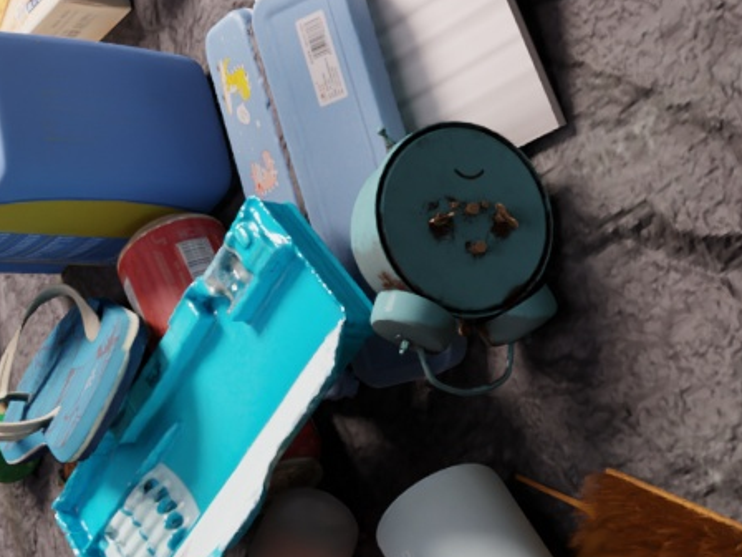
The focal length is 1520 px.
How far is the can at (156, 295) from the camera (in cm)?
83.8
